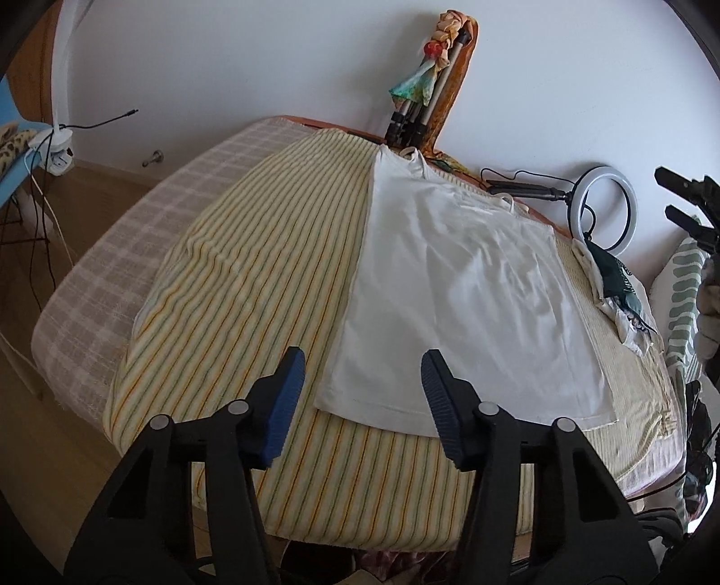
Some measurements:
How much distance separates the camera from the point at x=467, y=429?
Answer:
Roughly 67 millimetres.
What's the as-the-crow-flies distance from the point at x=224, y=150 to the point at x=200, y=165?
Answer:
Roughly 57 millimetres.
In the actual world, the point at x=467, y=429 is how far from the point at x=331, y=331?
Answer:
Roughly 144 millimetres.
The point at x=382, y=381 is less than 100 millimetres from camera, true?
Answer:
Nope.
how far away is the point at x=224, y=150 from the camera in this shot
Answer:
Roughly 358 millimetres.
Which of the two, the point at x=200, y=165 or the point at x=555, y=348, is further from the camera?
Answer:
The point at x=200, y=165.
Guess how far the point at x=331, y=331 is from the lens.
Answer:
Roughly 202 millimetres.
Find the distance between the point at x=218, y=132 and the camera.
Answer:
Roughly 597 millimetres.
